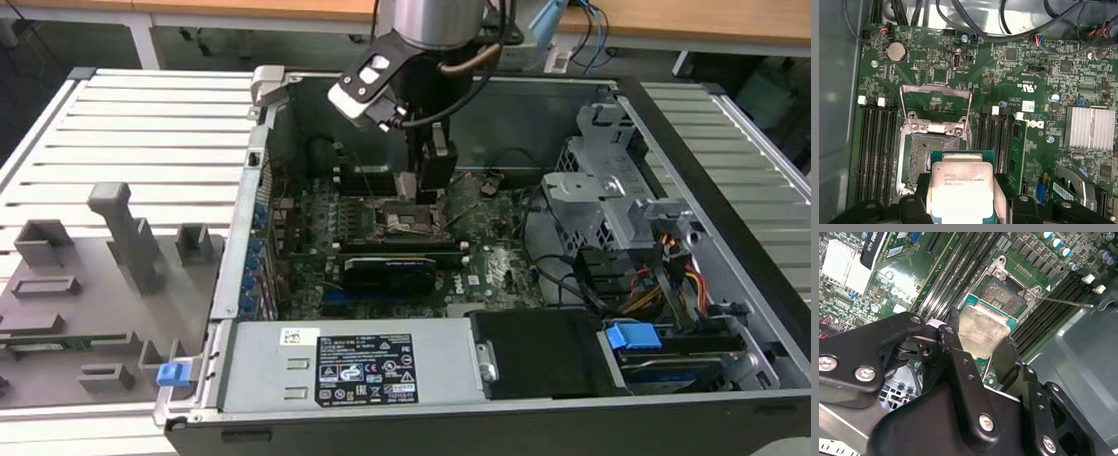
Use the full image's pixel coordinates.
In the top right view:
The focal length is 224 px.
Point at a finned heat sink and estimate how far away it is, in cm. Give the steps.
Position in the image: (1090, 126)
Opposite edges: (1065, 126), (1113, 130)
Span in pixels = sqrt((1113 - 1065)**2 + (130 - 126)**2) = 48 px
Real span ~ 4.8 cm
Distance = focal length * real span / span in pixels = 224 * 4.8 / 48 = 22.4 cm
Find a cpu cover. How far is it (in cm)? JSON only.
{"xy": [937, 89], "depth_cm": 23.9}
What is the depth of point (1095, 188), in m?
0.17
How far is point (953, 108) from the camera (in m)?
0.24
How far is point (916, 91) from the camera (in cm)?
24.1
